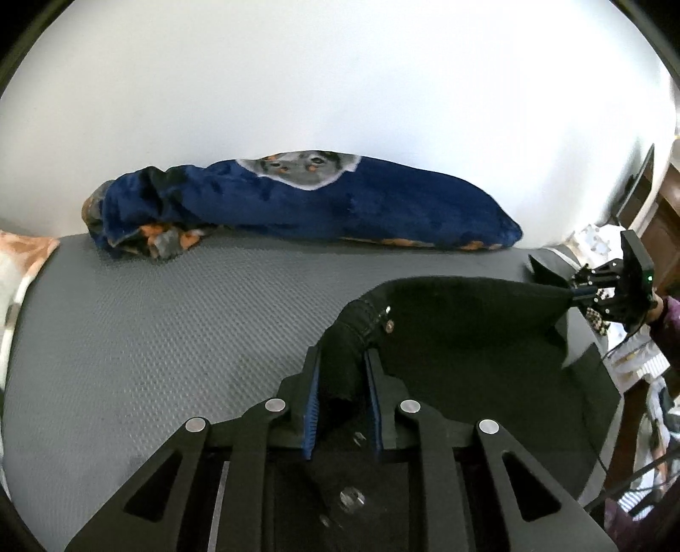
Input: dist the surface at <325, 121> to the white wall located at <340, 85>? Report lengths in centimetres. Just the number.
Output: 5.8
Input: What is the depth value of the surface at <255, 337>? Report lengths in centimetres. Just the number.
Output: 22.2
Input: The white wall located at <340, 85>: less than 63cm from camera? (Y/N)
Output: Y
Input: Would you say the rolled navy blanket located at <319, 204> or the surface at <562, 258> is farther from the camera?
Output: surface at <562, 258>
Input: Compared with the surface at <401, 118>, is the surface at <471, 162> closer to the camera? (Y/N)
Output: N
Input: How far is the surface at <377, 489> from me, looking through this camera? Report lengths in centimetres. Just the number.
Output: 13.8
